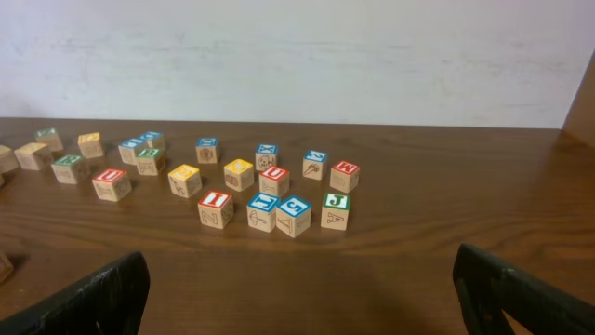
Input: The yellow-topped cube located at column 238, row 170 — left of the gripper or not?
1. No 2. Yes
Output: 2
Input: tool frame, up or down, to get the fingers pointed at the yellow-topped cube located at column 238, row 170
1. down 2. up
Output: 1
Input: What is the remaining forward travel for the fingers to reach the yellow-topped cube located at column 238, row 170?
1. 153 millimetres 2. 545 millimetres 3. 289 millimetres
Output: 3
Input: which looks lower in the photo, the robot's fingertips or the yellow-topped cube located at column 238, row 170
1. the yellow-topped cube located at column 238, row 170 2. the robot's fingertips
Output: 2
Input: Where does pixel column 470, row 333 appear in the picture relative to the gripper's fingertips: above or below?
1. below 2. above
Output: 1
